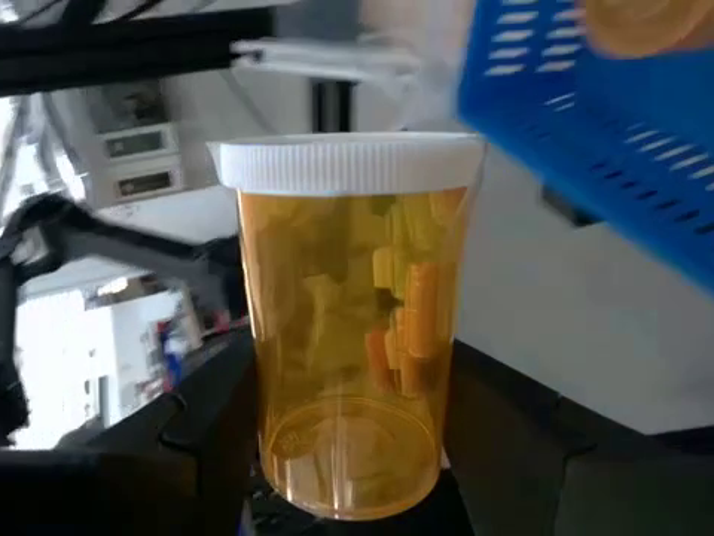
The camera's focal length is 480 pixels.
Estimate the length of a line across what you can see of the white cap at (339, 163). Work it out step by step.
Real size ≈ 4.3 cm
Endpoints: (219, 168), (481, 159)
Apparent size = √((481 − 219)² + (168 − 159)²) = 262 px
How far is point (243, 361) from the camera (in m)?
0.088
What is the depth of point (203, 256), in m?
0.528
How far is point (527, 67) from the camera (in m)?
0.215
